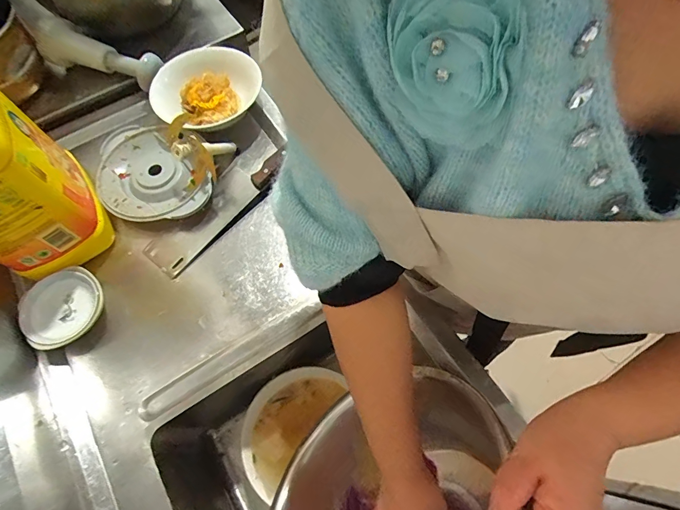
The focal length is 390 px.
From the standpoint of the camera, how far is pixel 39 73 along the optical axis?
0.590 m

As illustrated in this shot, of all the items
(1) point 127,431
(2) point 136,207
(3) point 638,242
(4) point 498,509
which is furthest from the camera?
(2) point 136,207

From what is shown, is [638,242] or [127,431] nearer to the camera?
[638,242]

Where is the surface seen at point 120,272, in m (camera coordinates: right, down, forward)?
(-0.305, 0.024, 0.541)

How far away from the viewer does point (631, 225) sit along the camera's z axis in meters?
0.181

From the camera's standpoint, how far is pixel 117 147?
0.590 metres

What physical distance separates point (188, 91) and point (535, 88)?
58.7 cm

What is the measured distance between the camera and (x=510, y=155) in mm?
176

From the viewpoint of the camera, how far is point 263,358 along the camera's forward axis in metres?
0.487

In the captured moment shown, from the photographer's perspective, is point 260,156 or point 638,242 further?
point 260,156

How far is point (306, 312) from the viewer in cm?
50.4

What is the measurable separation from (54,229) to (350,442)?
443mm

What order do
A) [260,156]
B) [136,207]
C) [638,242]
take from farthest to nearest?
1. [260,156]
2. [136,207]
3. [638,242]

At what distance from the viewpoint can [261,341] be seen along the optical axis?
0.490 m

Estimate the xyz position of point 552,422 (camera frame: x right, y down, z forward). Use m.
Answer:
(0.159, 0.125, 0.290)

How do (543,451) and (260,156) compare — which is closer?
(543,451)

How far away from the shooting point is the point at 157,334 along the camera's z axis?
498 mm

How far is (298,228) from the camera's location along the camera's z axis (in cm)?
28.0

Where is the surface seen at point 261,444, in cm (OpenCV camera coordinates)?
(-11.4, 27.5, 56.4)

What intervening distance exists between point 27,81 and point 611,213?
746 mm

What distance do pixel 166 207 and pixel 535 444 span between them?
51.8cm

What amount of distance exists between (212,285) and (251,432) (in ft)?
0.735
